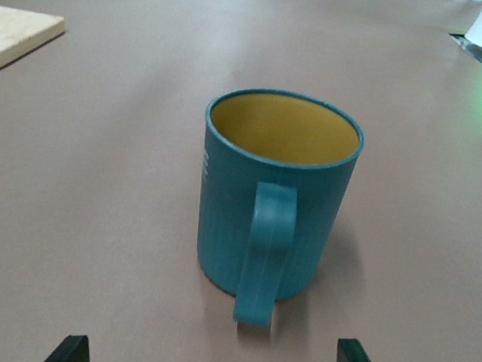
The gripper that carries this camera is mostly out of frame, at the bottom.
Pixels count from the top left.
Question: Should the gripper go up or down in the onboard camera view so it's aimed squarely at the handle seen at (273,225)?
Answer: up

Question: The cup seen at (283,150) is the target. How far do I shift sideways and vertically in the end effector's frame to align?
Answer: 0.035 metres to the right, then 0.076 metres up

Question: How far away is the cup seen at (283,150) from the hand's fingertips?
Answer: 0.129 metres

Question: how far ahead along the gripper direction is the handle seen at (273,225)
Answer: 0.011 metres

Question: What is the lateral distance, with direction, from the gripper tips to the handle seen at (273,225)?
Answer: 0.023 metres to the right

